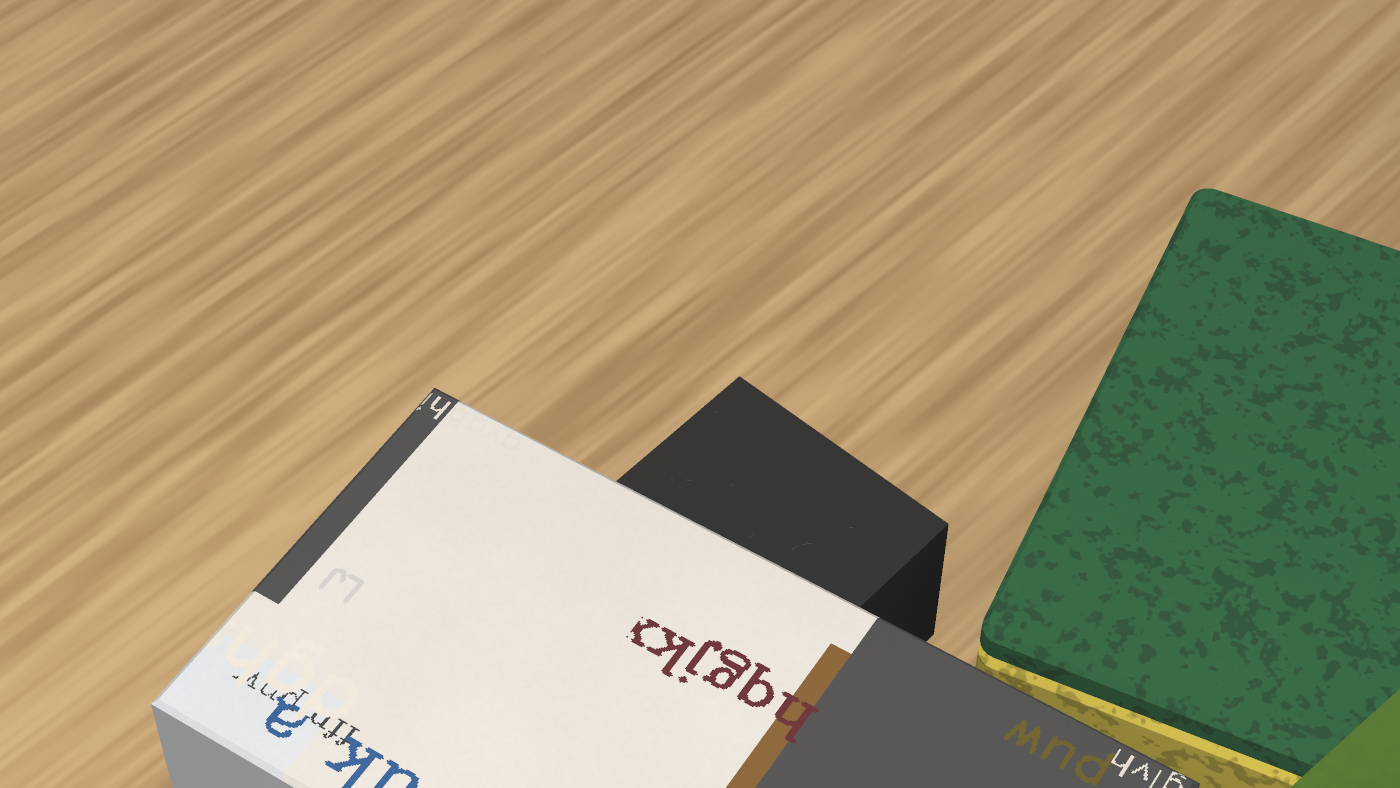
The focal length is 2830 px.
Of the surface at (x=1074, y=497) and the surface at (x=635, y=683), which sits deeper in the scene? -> The surface at (x=1074, y=497)
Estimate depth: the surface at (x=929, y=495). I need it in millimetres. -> 500 millimetres
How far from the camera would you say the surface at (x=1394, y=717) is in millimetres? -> 272 millimetres
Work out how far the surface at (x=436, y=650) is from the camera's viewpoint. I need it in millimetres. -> 390 millimetres
